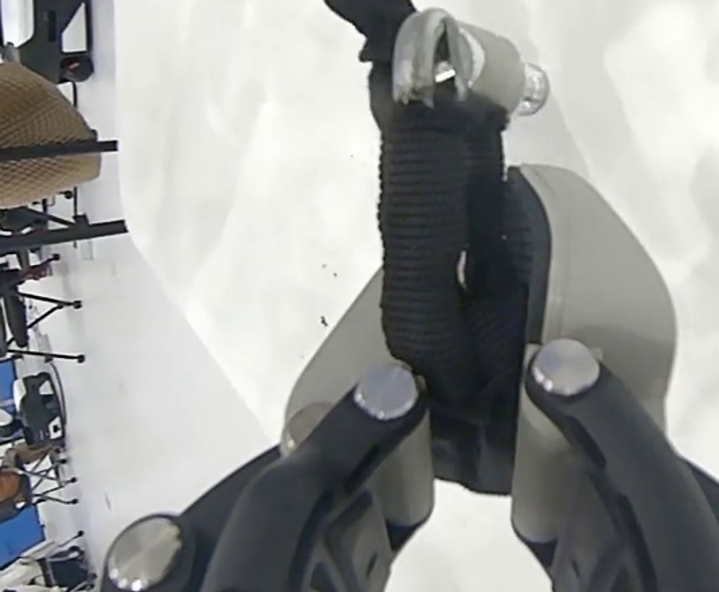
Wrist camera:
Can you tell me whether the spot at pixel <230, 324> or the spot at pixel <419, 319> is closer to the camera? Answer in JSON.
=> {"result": "spot at pixel <419, 319>"}
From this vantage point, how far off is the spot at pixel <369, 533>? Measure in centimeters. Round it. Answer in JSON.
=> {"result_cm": 9}
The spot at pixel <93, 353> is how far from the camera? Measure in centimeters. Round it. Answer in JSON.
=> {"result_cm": 440}
